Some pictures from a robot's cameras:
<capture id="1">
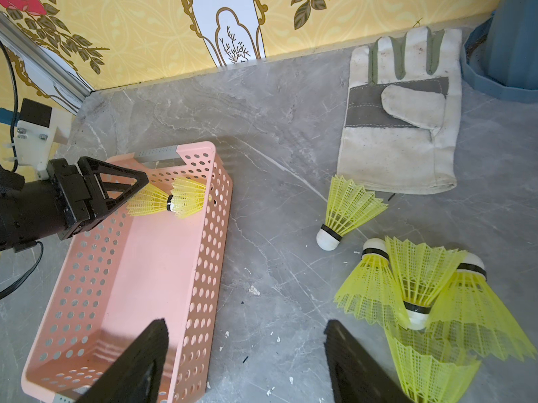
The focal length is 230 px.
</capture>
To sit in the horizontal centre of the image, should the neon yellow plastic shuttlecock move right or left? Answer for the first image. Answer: left
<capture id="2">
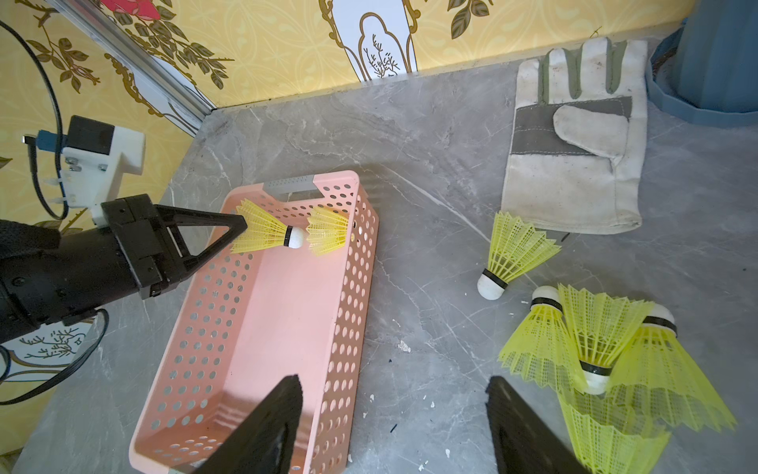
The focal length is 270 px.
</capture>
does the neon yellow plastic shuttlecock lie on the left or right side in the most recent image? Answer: right
